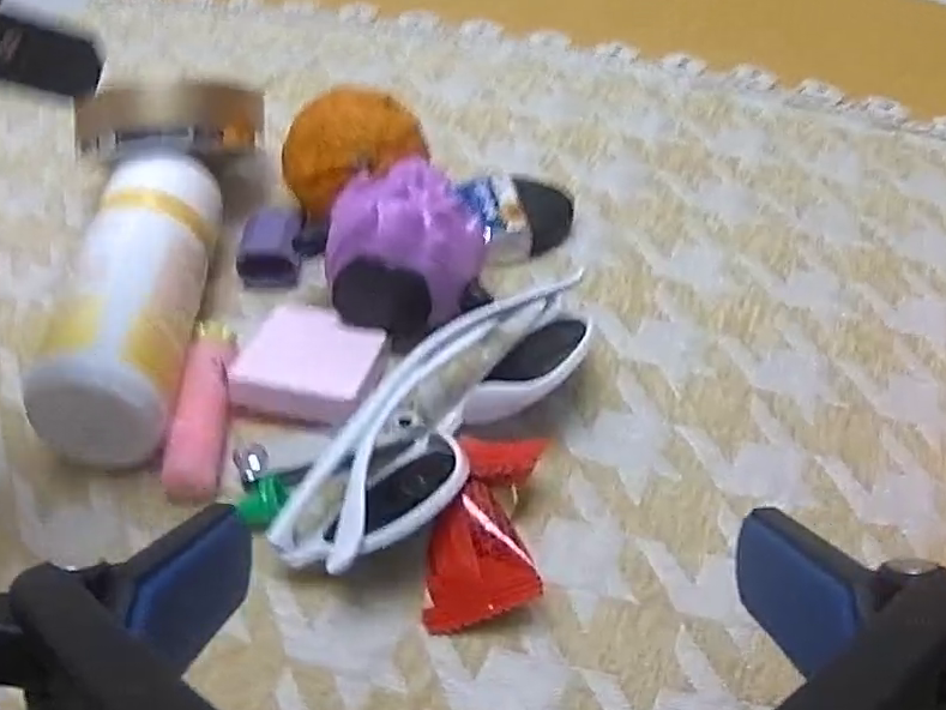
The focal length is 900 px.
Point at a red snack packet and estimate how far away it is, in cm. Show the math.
Position in the image: (480, 571)
Endpoints: (441, 513), (490, 618)
Size in pixels = √((490 - 441)² + (618 - 513)²) = 116 px
Actual size ≈ 3.0 cm
Depth = focal length × actual size / size in pixels = 900 × 3.0 / 116 = 23.3 cm
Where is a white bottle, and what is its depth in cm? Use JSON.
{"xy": [100, 387], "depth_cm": 22.9}
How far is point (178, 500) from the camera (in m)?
0.247
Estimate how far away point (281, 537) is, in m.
0.224
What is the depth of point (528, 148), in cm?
37.8
